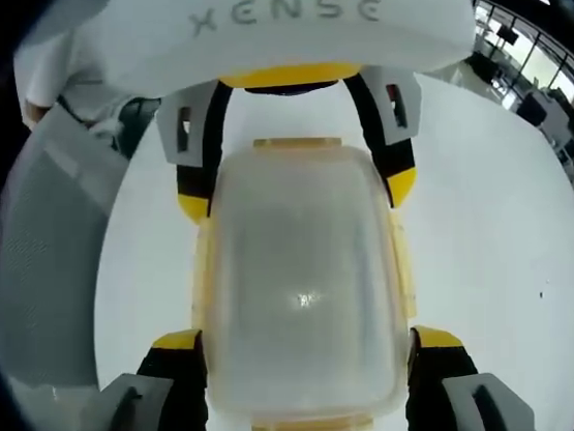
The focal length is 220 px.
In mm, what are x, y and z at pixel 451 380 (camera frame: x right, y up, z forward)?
(56, -58, 43)

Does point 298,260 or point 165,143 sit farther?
point 298,260

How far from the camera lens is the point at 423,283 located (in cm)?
16.5

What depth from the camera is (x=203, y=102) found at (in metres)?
0.08

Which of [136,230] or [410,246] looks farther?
[136,230]

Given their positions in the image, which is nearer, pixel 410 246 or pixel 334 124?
pixel 410 246

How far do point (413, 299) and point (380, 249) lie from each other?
2.77 inches

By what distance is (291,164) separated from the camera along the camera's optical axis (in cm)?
15.9

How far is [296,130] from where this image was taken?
25.4 centimetres

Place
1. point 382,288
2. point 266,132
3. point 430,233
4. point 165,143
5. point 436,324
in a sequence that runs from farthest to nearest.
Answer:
point 266,132, point 430,233, point 436,324, point 382,288, point 165,143

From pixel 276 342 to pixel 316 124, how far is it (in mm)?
241

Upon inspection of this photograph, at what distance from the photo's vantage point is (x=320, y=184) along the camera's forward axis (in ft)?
0.50

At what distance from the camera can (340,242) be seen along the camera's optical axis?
0.451ft

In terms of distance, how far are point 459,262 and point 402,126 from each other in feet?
0.56

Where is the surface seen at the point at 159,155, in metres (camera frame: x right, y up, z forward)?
(-0.172, 0.081, 0.251)

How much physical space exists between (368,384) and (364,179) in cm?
14.0

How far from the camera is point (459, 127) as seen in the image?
0.878 feet

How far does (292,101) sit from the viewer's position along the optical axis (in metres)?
0.28

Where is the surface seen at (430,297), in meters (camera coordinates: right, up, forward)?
(0.130, -0.074, 0.158)

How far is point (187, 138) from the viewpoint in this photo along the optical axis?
0.10 metres

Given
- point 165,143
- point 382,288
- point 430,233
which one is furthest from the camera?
point 430,233

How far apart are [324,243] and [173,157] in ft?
0.34

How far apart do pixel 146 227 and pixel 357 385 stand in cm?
24.0
